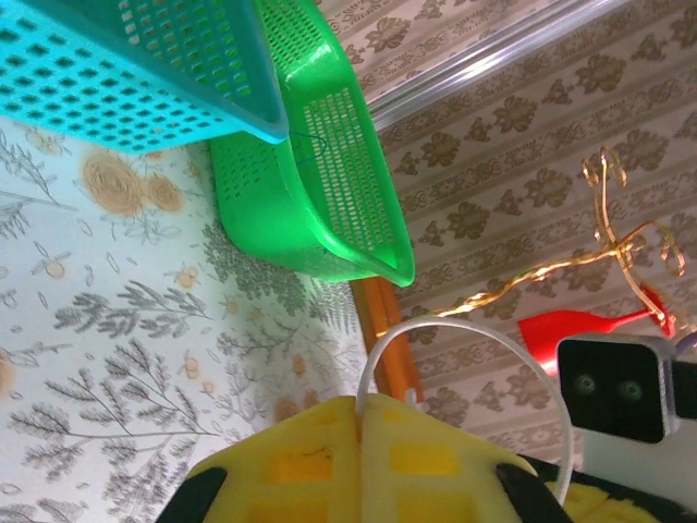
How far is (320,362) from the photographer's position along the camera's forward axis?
1.398 feet

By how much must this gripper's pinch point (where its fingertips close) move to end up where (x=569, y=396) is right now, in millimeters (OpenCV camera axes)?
(97, 27, 99)

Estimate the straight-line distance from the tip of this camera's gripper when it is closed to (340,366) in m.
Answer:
0.373

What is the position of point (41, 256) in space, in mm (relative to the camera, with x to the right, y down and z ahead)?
(-159, -3, 215)

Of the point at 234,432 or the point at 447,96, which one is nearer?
the point at 234,432

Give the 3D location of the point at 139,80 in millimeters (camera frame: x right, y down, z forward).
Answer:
(-99, -85, 196)

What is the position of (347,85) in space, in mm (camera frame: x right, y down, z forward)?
(-6, -249, 596)

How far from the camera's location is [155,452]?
0.230 metres

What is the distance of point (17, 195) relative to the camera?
215 millimetres

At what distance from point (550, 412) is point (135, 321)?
597 mm

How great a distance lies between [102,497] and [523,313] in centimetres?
60.7

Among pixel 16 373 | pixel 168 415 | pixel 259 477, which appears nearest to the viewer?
pixel 259 477

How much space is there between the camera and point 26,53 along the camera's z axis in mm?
168

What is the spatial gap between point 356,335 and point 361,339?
0.41 inches

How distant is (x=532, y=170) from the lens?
68.8cm

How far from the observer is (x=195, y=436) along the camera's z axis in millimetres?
258

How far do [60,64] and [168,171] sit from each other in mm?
149

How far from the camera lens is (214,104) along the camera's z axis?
0.694 feet

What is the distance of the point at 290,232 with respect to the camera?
325 millimetres

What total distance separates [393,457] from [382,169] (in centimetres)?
50.3

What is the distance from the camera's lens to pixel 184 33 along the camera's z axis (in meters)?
0.307

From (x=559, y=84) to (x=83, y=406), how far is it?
763 mm

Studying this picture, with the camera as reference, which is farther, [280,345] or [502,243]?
[502,243]

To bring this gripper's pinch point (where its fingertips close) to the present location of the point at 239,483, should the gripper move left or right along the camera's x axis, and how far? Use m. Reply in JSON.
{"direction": "left", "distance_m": 0.018}

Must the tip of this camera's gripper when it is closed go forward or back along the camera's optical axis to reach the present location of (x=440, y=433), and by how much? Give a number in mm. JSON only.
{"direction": "back", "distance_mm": 20}

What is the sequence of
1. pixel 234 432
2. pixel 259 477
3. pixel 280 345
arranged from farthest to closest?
pixel 280 345, pixel 234 432, pixel 259 477
